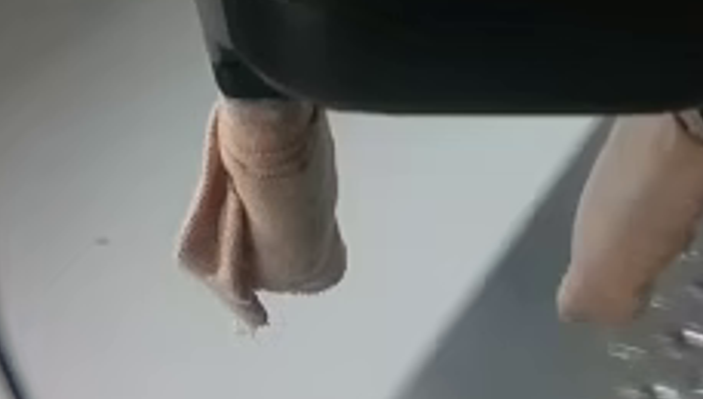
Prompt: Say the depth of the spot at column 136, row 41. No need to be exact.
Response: 67 inches

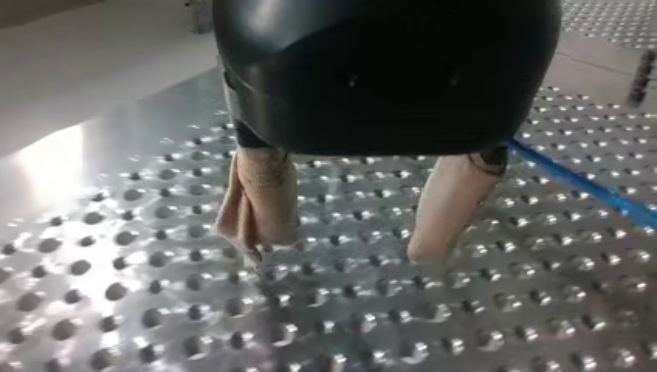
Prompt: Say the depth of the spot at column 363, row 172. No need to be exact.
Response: 9 inches

